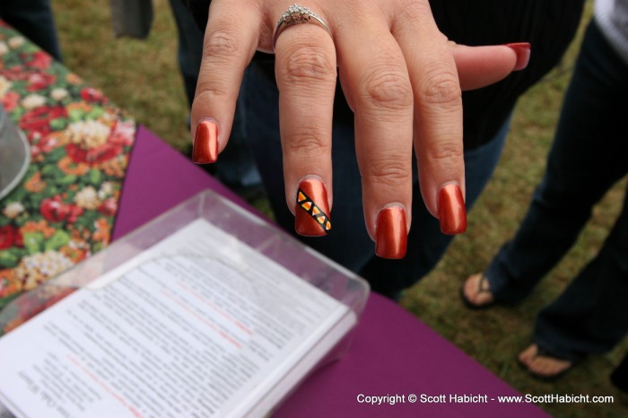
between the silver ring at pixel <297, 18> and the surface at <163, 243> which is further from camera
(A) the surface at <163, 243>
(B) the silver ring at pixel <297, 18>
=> (A) the surface at <163, 243>
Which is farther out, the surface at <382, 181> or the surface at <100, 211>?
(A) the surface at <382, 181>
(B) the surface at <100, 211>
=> (B) the surface at <100, 211>
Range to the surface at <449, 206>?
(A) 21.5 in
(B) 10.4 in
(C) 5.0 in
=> (B) 10.4 in
